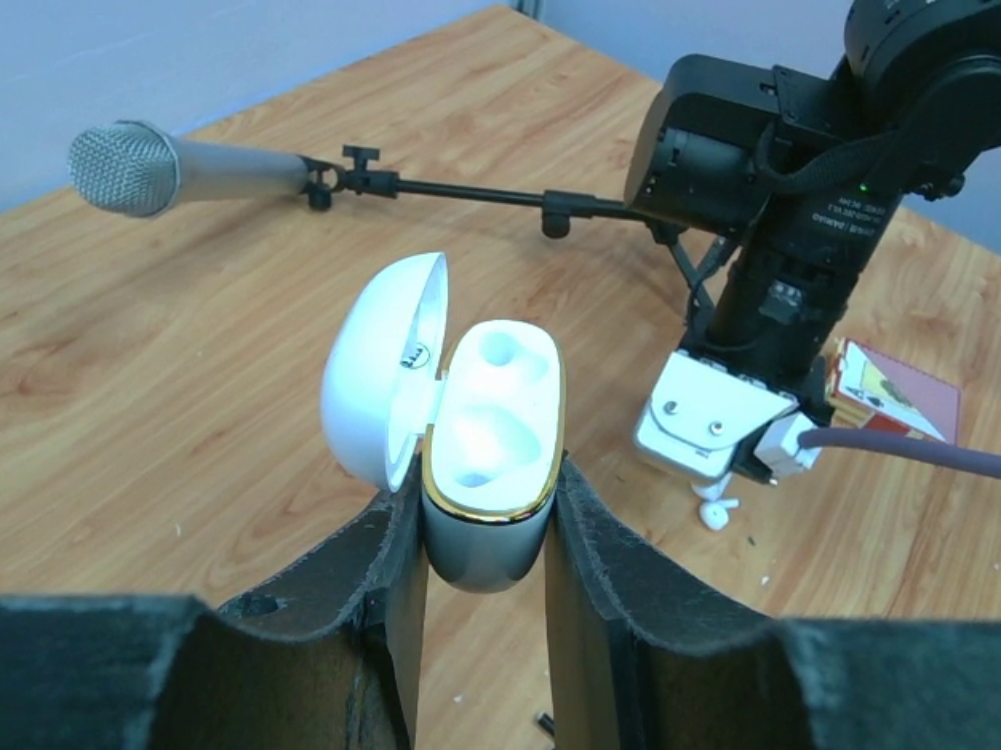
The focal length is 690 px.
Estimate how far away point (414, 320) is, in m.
0.114
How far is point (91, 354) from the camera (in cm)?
43.5
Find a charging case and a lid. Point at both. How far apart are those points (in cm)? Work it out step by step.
Charging case: pixel (486, 411), depth ≈ 11.9 cm
Lid: pixel (378, 390), depth ≈ 10.2 cm
Gap across the image ≈ 1.6 cm
Depth gap = 11.9 − 10.2 = 1.7 cm
Straight-line distance = √(gap across the image² + depth gap²) = √(1.6² + 1.7²) = 2.3 cm
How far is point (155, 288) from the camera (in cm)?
47.6
